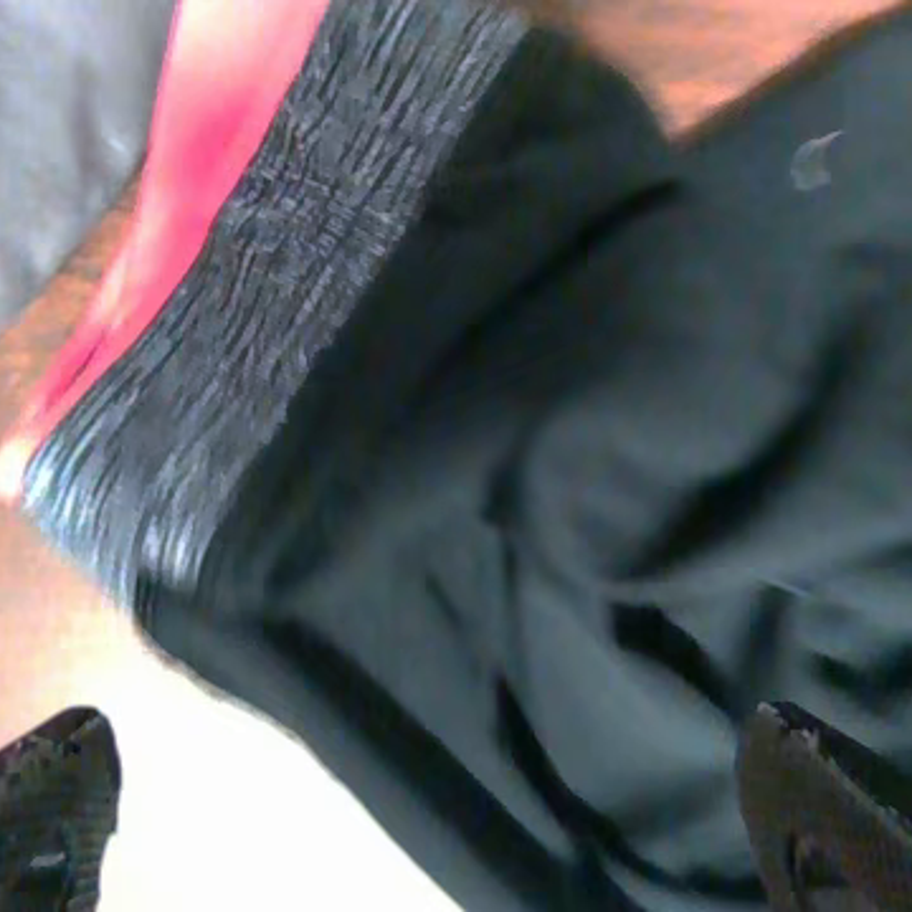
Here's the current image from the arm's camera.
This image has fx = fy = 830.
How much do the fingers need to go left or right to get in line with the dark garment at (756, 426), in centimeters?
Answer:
right by 7.8 cm
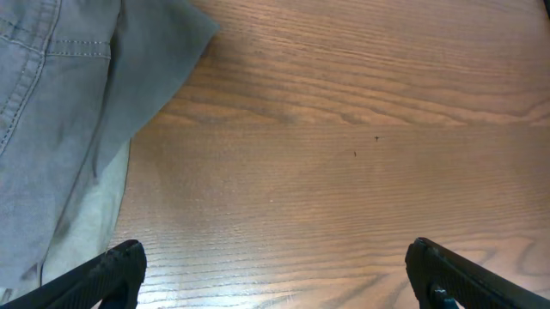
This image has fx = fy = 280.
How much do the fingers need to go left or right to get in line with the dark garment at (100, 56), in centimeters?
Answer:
left by 11.9 cm
